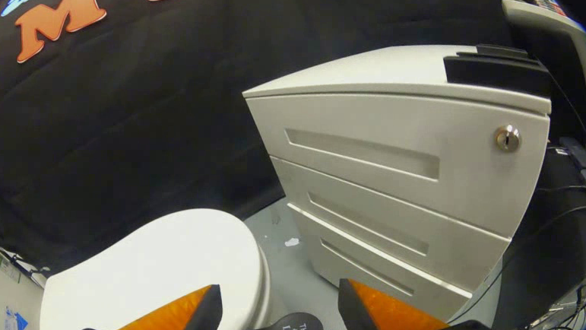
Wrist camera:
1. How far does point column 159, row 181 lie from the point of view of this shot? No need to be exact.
Around 1.16 m
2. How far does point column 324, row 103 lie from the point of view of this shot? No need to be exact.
Around 0.30 m
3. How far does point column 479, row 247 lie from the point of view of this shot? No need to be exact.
Around 0.20 m
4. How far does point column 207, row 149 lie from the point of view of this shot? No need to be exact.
Around 1.24 m
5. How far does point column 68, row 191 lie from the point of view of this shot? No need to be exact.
Around 0.84 m
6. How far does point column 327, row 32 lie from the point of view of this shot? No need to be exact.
Around 1.14 m
